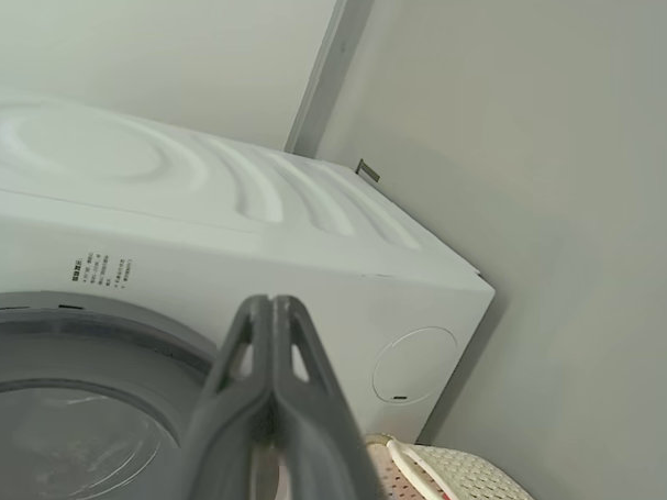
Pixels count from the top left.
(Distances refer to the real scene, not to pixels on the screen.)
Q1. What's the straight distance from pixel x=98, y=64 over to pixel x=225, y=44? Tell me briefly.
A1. As the crow flies, pixel x=98, y=64 to pixel x=225, y=44 is 19.5 centimeters.

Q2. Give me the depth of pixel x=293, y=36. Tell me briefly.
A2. The camera sees pixel x=293, y=36 at a depth of 86.3 centimeters.

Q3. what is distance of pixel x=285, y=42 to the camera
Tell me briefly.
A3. The camera sees pixel x=285, y=42 at a depth of 85.9 centimeters.

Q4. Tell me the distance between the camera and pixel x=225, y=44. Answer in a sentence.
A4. From the viewpoint of this photo, pixel x=225, y=44 is 81.4 centimeters away.

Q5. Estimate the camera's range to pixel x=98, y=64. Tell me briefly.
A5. Looking through the camera, pixel x=98, y=64 is about 78.2 centimeters away.

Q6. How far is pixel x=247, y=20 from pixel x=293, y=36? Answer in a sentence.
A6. The direct distance between pixel x=247, y=20 and pixel x=293, y=36 works out to 8.2 centimeters.

